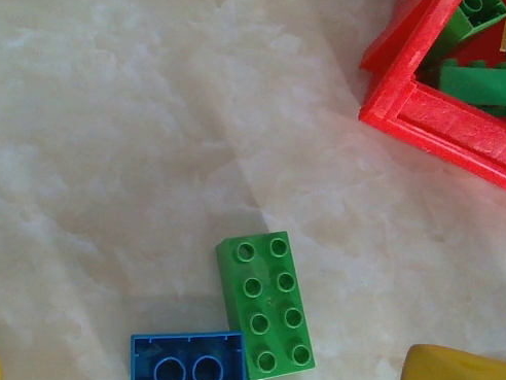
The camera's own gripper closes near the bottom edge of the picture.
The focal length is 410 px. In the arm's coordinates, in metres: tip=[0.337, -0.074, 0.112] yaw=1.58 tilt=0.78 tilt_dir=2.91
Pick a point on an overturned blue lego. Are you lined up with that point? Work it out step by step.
Overturned blue lego: at (186, 374)
Where the gripper would land if lowered straight down: (157, 353)
Gap right in the image ≈ 0.012 m
Gap up in the image ≈ -0.008 m
Image right, in the arm's axes = (cos(yaw), sin(yaw)) = (cos(1.58), sin(1.58)) = (-0.009, 1.000)
Image up, in the arm's axes = (-sin(yaw), cos(yaw)) = (-1.000, -0.009)
Move = gap right × image right + gap up × image up = 0.012 × (-0.009, 1.000) + (-0.008) × (-1.000, -0.009) = (0.008, 0.012) m
New position = tip + move = (0.337, -0.074) + (0.008, 0.012) = (0.345, -0.062) m
Distance to move = √(0.008² + 0.012²) = 0.014 m
Lined up (within 0.02 m)? 0.014 < 0.02, so yes
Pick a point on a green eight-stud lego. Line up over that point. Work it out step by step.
Green eight-stud lego: at (266, 306)
Where the gripper would land if lowered straight down: (157, 353)
Gap right in the image ≈ 0.048 m
Gap up in the image ≈ 0.020 m
Image right, in the arm's axes = (cos(yaw), sin(yaw)) = (cos(1.58), sin(1.58)) = (-0.009, 1.000)
Image up, in the arm's axes = (-sin(yaw), cos(yaw)) = (-1.000, -0.009)
Move = gap right × image right + gap up × image up = 0.048 × (-0.009, 1.000) + 0.020 × (-1.000, -0.009) = (-0.020, 0.048) m
New position = tip + move = (0.337, -0.074) + (-0.020, 0.048) = (0.317, -0.026) m
Distance to move = √((-0.020)² + 0.048²) = 0.052 m
Lined up before moving (within 0.02 m)? 0.052 ≥ 0.02, so no
